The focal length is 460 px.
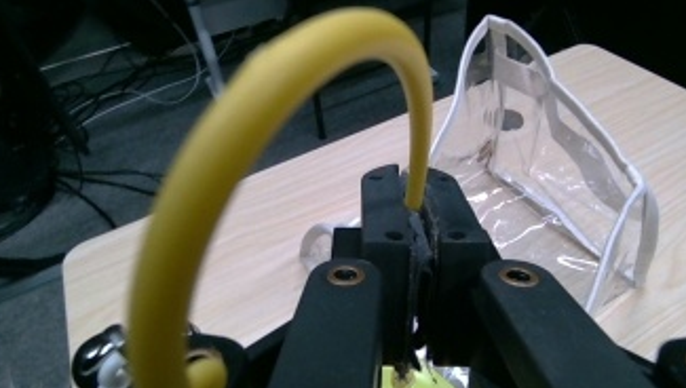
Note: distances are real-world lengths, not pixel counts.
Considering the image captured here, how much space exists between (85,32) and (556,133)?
2.23 meters

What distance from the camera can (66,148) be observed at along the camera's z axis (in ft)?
5.71

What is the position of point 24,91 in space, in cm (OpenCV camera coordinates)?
(-109.4, -35.3, 161.1)

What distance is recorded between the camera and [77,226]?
1.46 m

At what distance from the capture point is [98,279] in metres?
0.49

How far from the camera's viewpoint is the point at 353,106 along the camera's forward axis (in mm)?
1731

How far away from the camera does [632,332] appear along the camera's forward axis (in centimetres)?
38.6

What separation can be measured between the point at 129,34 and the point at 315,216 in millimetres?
1931

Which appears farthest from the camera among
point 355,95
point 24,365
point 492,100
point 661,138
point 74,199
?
point 355,95

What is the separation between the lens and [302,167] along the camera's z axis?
57.7 cm

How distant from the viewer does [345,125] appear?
5.448 feet

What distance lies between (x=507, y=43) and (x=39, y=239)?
1.52 m

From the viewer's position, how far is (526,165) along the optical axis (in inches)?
19.75

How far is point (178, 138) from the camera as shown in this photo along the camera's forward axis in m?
1.73

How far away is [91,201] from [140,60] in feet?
3.00

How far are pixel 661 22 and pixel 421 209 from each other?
1.39 m

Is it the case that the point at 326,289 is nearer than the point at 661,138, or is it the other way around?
the point at 326,289

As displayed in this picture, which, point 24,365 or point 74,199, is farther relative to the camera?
point 74,199

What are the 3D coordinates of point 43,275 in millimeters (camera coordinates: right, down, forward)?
(-838, 227, 1324)

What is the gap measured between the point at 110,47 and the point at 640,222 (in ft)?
7.64

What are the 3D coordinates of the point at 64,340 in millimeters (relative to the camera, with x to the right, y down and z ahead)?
(-692, 365, 1180)

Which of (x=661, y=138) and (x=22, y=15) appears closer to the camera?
(x=661, y=138)

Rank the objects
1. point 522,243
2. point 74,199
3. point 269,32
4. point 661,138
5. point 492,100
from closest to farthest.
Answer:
point 492,100 → point 522,243 → point 661,138 → point 74,199 → point 269,32
